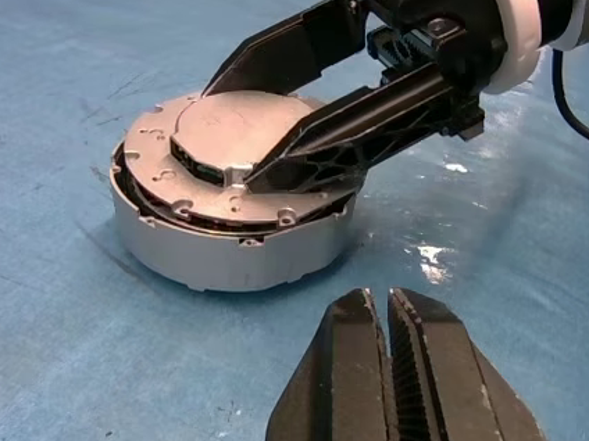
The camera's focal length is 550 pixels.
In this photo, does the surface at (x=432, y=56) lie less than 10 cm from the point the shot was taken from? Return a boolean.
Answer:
False
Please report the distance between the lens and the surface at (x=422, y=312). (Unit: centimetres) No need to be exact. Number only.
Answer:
9
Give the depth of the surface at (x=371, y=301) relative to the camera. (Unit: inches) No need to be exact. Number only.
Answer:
4
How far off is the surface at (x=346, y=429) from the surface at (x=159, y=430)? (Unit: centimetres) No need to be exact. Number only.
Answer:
11
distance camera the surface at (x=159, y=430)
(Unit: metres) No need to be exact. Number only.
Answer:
0.15
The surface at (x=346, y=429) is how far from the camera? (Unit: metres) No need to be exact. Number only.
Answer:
0.06
